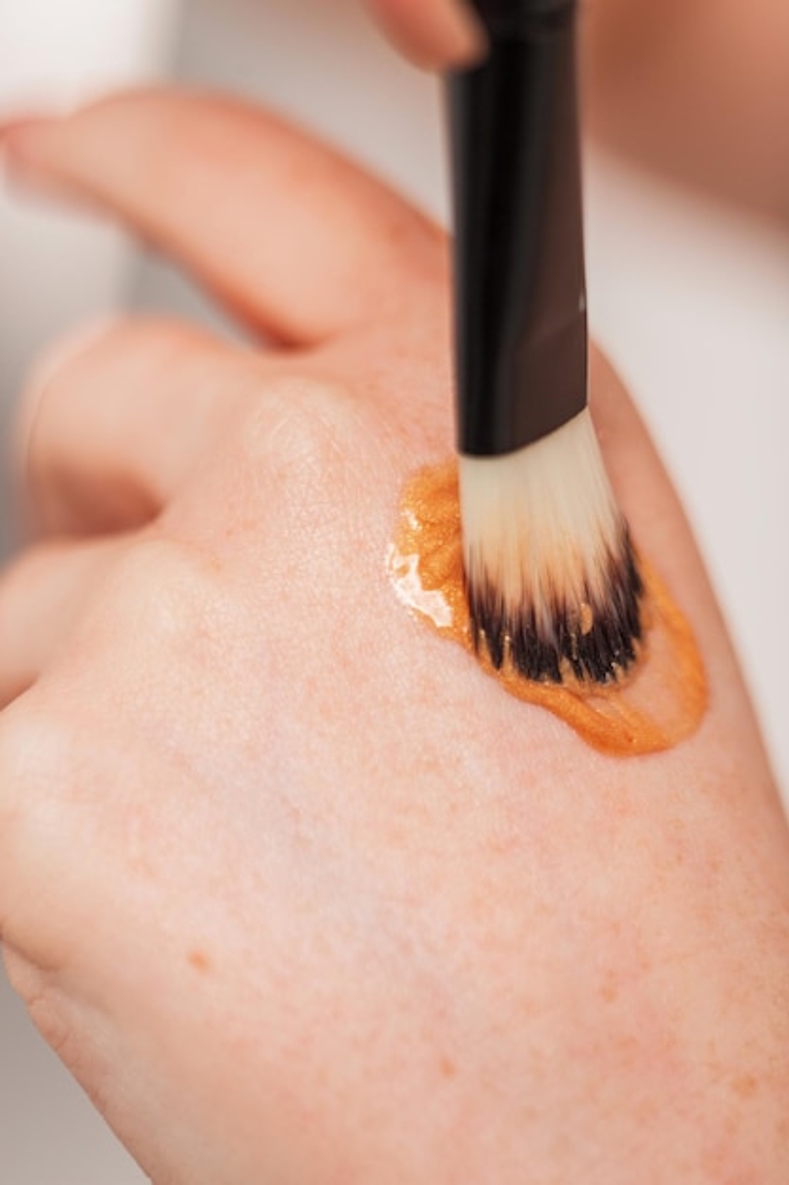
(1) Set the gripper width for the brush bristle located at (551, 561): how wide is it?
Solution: I'd put it at 0.018 m.
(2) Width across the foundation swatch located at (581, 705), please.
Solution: roughly 0.021 m
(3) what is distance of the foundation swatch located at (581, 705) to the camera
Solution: It's about 0.250 m away.
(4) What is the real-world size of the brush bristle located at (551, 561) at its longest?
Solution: Estimated 0.026 m.
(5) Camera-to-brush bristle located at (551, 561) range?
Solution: Estimated at 0.242 m.
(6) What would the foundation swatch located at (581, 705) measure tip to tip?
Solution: It comes to about 0.040 m.
